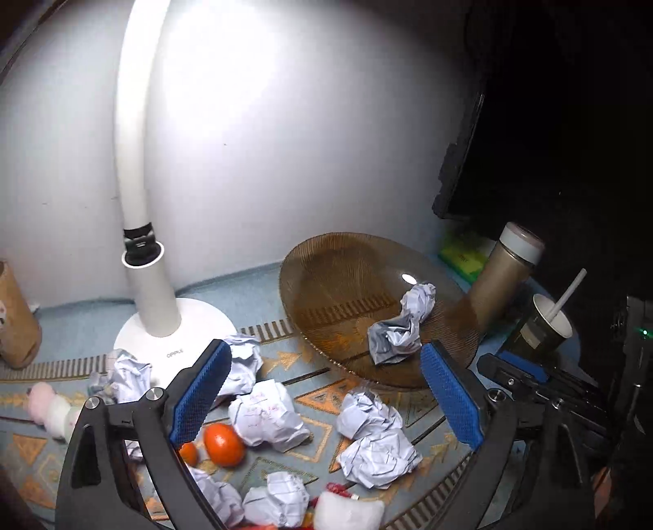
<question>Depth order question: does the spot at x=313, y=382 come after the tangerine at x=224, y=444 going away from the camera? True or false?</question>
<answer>True.</answer>
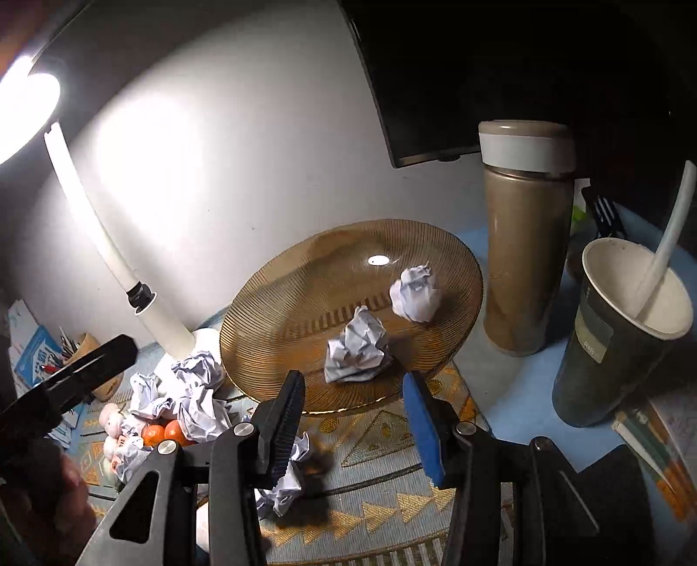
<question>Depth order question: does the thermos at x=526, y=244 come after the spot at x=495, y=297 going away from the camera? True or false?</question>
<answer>False.</answer>
